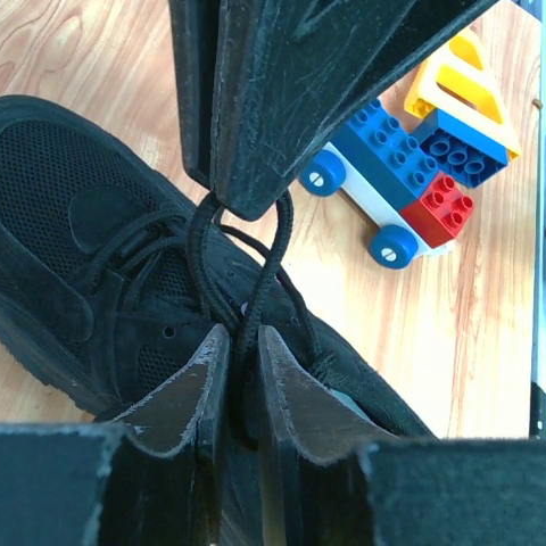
Hey, is the shoe within 2 cm of your fingertips right now? (Y/N)
N.
